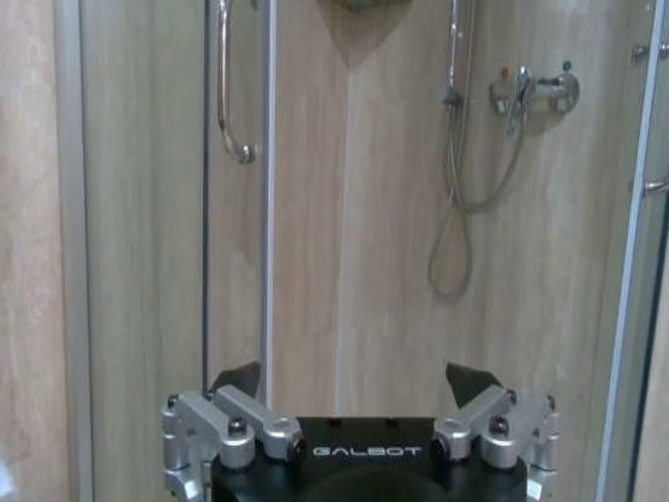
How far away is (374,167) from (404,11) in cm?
34.3

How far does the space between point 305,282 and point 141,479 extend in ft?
2.168

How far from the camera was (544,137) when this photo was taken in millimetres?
913

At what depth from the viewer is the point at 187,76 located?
453mm

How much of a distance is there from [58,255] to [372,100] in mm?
861

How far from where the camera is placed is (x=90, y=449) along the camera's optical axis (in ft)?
2.147

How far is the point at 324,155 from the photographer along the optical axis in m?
1.182

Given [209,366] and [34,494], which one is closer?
[209,366]

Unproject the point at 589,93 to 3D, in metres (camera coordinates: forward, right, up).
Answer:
(0.858, 0.564, 0.263)

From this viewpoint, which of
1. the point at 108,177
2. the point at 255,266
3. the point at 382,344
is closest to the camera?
the point at 255,266

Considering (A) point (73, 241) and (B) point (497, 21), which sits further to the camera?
(B) point (497, 21)

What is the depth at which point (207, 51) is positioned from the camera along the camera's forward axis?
43.4cm

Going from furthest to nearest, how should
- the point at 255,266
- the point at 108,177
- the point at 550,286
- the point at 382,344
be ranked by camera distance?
the point at 382,344 > the point at 550,286 > the point at 108,177 > the point at 255,266

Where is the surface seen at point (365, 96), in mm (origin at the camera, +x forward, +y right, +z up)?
(1196, 97, 356)

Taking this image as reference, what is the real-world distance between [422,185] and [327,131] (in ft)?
1.011

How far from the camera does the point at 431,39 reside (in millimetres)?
1067

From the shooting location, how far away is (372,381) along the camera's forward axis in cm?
121.9

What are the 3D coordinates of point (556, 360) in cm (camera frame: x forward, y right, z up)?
(92.3, 52.7, -19.5)

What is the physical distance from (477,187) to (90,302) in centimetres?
87.4

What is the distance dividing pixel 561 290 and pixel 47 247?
1.037m

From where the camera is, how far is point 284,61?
101.1cm

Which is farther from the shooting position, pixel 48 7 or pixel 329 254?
pixel 329 254

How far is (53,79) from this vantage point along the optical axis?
614mm
